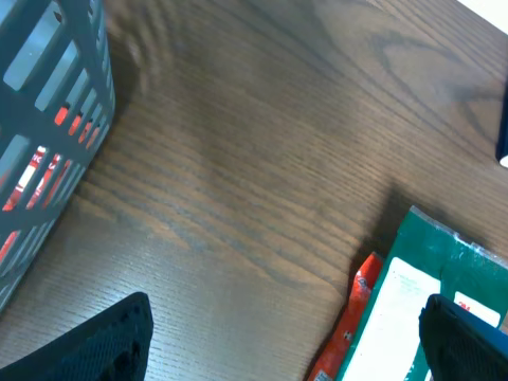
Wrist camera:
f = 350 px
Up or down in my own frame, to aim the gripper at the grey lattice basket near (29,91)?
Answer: Up.
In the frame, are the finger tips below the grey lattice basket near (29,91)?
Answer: Yes.
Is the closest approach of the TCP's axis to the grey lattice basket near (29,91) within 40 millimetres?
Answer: No.
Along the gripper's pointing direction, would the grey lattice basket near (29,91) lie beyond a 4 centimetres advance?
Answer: No.
